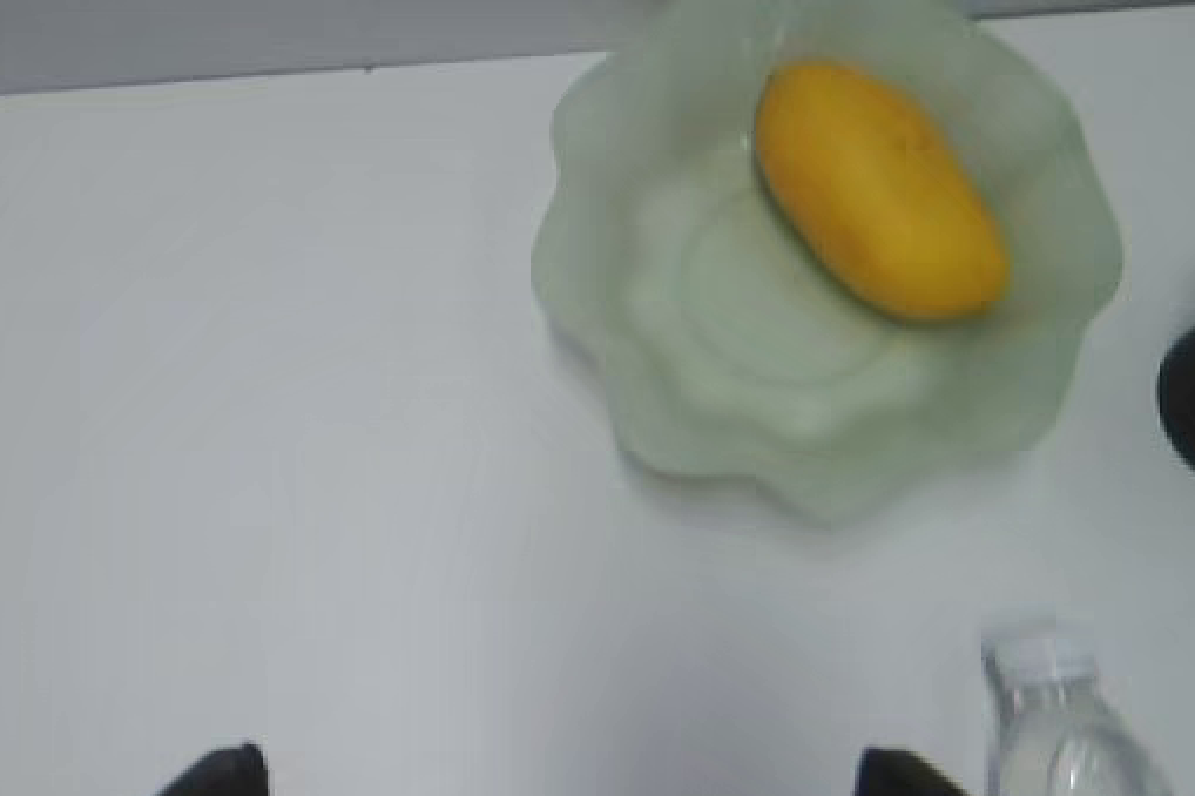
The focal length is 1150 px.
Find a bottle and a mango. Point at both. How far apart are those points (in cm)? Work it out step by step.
Bottle: pixel (1081, 787), depth ≈ 38.1 cm
Mango: pixel (867, 177), depth ≈ 42.3 cm
Offset in the image plane ≈ 22.0 cm
Depth offset = 42.3 − 38.1 = 4.2 cm
Distance = √(offset in the image plane² + depth offset²) = √(22.0² + 4.2²) = 22.4 cm
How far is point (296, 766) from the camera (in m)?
0.436
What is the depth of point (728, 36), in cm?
44.1
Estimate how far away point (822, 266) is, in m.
0.469
